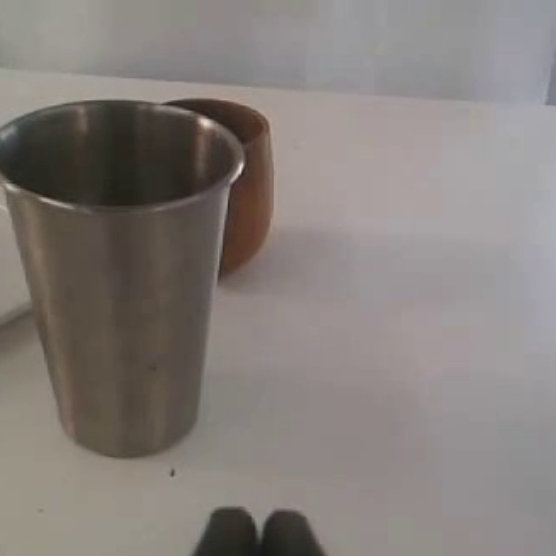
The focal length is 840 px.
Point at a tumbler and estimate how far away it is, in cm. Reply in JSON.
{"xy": [118, 272], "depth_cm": 27.5}
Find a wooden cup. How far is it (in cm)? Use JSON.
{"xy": [250, 191], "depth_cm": 43.5}
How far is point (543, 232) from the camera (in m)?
0.528
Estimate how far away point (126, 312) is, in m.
0.288
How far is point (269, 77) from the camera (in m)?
0.731
